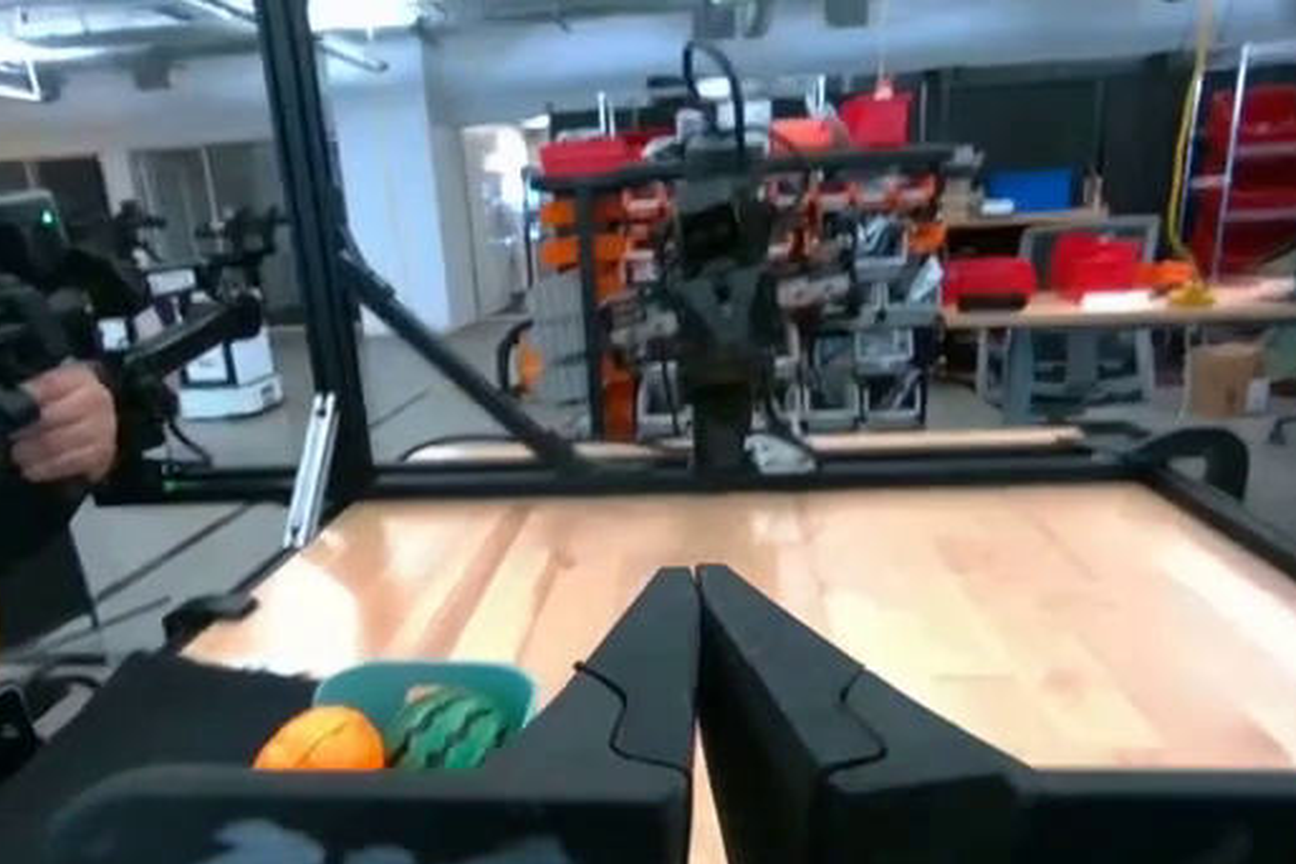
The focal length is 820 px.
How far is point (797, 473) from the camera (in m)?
0.74
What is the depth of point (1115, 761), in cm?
37.1
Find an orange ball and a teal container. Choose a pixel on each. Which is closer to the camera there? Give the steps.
Orange ball: pixel (329, 741), depth ≈ 31.0 cm
Teal container: pixel (372, 685), depth ≈ 38.0 cm
Depths: 31.0 < 38.0
Closer: orange ball
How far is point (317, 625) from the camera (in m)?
0.55
